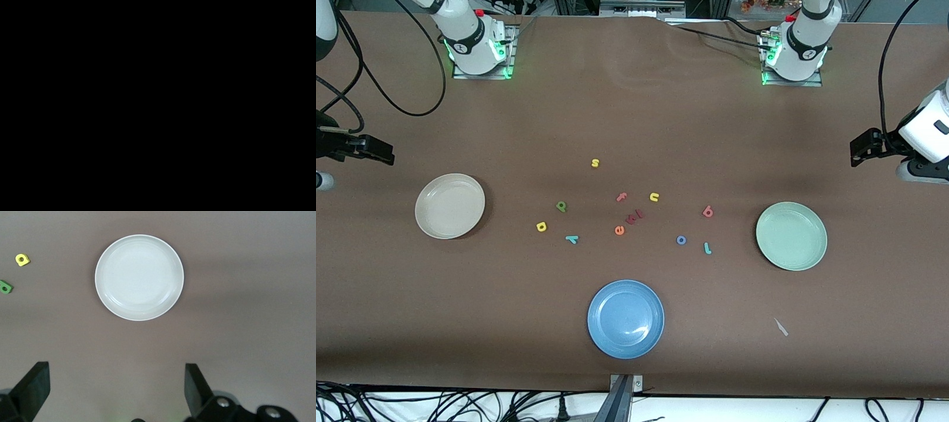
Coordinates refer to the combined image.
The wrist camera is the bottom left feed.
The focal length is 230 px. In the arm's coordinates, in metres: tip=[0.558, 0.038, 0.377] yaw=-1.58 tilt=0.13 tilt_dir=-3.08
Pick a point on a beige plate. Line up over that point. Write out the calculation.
Beige plate: pixel (139, 277)
Spot straight below the gripper: (126, 269)
Gap right in the picture: about 0.030 m
Gap up in the picture: about -0.019 m
Picture right, in the arm's axes = (cos(yaw), sin(yaw)) = (cos(-1.58), sin(-1.58)) = (-0.009, -1.000)
Picture up, in the arm's axes = (-sin(yaw), cos(yaw)) = (1.000, -0.009)
Move = gap right * picture right + gap up * picture up = 0.030 * (-0.009, -1.000) + (-0.019) * (1.000, -0.009) = (-0.019, -0.030) m
Target = tip + move = (0.558, 0.038) + (-0.019, -0.030) = (0.539, 0.008) m
Distance to move = sqrt((-0.019)^2 + (-0.030)^2) = 0.036 m
Already lined up (within 0.02 m)? 0.036 >= 0.02, so no
